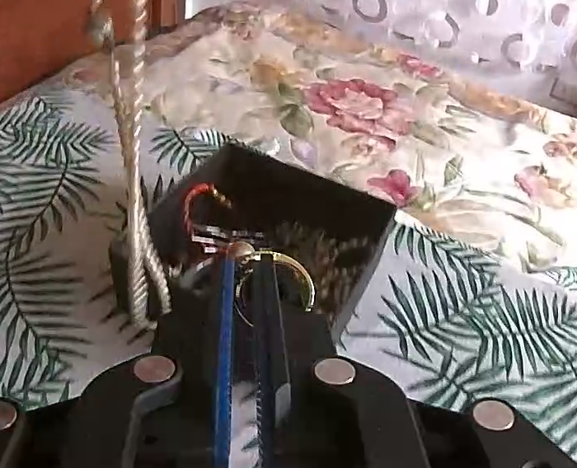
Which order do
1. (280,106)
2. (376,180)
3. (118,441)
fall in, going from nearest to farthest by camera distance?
(118,441) → (376,180) → (280,106)

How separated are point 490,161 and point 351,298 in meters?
0.875

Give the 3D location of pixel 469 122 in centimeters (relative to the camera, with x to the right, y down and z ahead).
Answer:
(44.1, -25.5, 115.3)

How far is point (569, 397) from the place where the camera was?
0.283 metres

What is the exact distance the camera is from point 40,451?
6.9 cm

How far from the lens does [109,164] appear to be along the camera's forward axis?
40.7 cm

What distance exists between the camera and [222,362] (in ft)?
0.286

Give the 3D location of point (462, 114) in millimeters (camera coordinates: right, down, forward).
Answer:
(433, -282, 1180)

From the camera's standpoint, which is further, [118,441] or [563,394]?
[563,394]

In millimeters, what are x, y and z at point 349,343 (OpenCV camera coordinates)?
(37, 68, 307)

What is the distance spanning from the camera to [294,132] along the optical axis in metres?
0.993

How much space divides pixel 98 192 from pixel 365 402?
1.144 ft

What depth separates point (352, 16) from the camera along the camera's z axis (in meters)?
2.017

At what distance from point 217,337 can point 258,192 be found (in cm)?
26.6

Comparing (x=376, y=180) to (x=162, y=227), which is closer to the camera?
(x=162, y=227)

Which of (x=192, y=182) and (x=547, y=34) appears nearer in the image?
(x=192, y=182)

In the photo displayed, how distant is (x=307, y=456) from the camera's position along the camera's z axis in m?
0.074

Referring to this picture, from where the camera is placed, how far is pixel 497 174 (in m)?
0.995

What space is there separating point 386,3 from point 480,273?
6.104ft

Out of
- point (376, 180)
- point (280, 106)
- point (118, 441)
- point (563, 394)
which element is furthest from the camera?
point (280, 106)

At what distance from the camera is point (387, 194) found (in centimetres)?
88.4

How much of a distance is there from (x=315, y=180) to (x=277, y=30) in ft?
3.702

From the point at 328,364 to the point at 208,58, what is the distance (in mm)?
1159
